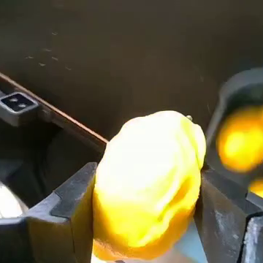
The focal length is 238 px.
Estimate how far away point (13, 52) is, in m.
0.374
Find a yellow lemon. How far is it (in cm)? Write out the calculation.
Position in the image: (148, 182)
Opposite edges: (94, 178), (199, 194)
Size in pixels = √((199 - 94)² + (194 - 178)²) = 106 px
Physical size ≈ 3.9 cm
Depth = focal length · physical size / size in pixels = 238 · 3.9 / 106 = 8.8 cm
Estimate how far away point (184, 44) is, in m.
0.255
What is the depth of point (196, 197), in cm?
8.9
